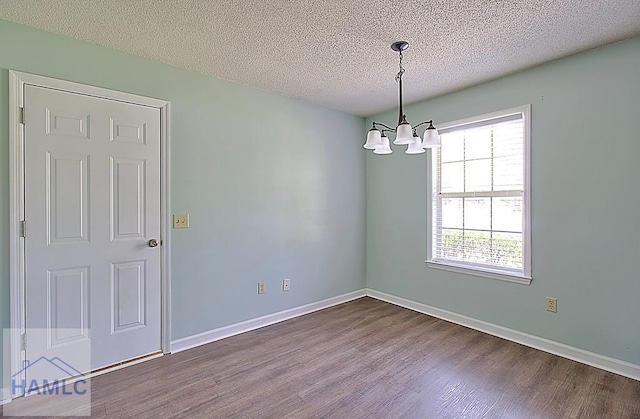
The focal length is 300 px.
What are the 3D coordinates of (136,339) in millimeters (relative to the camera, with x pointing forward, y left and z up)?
(2424, 1472, -1043)

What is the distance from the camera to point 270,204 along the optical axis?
3238mm

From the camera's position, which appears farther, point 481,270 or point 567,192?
point 481,270

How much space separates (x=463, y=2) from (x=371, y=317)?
2.94 m

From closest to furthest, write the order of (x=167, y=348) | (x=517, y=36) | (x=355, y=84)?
(x=517, y=36) < (x=167, y=348) < (x=355, y=84)

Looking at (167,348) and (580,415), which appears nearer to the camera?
(580,415)

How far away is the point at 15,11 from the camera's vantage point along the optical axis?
1.86 metres

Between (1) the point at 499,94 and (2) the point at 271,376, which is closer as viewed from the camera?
(2) the point at 271,376

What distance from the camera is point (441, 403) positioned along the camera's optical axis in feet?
6.41

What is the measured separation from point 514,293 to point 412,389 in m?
1.46

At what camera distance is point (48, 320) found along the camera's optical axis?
2068mm

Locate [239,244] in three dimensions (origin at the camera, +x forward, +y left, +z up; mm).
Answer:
(3004, 800, -348)

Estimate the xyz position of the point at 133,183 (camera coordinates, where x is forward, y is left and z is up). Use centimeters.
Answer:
(240, 148, 21)

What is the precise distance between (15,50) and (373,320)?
3.68m

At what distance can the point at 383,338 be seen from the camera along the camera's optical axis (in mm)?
2883

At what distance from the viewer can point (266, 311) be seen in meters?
3.21

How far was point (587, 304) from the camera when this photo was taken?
7.93ft

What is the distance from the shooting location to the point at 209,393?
2045 mm

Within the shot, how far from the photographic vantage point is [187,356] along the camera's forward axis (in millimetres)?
2527

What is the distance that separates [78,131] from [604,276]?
4.08 metres

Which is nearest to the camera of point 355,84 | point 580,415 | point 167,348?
point 580,415

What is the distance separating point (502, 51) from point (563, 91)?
66cm

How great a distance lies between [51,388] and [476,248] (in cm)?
371
